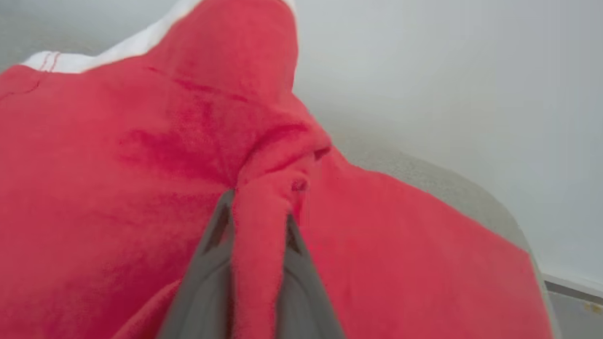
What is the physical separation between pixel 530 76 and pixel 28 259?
436 mm

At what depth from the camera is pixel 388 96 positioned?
1.343 ft

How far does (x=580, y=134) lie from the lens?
42.9 cm

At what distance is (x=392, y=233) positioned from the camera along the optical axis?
0.220 m

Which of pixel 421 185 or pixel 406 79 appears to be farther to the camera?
pixel 406 79

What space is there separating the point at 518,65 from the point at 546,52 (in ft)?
0.080

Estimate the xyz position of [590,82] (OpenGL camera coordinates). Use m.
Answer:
(0.286, 0.086, -0.381)

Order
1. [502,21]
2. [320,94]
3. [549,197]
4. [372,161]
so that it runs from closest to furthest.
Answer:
[372,161] → [502,21] → [320,94] → [549,197]

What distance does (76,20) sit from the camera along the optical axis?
0.356 meters

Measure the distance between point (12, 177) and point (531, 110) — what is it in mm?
462

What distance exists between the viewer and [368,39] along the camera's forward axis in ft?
1.188

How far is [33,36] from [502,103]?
0.433 m

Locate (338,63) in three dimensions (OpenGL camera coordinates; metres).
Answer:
(0.037, 0.110, -0.383)

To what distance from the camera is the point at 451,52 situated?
366 mm

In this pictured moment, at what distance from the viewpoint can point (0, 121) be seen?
134mm

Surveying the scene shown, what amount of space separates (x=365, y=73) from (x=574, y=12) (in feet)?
0.593

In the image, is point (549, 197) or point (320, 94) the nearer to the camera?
point (320, 94)

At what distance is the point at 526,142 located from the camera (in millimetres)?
447

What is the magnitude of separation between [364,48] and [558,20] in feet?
0.546

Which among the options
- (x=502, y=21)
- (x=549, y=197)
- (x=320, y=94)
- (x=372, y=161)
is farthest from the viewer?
(x=549, y=197)

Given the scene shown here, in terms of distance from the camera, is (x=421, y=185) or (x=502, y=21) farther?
(x=502, y=21)

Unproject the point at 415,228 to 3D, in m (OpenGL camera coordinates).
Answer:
(0.072, -0.037, -0.233)

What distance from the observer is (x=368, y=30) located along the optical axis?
355 millimetres
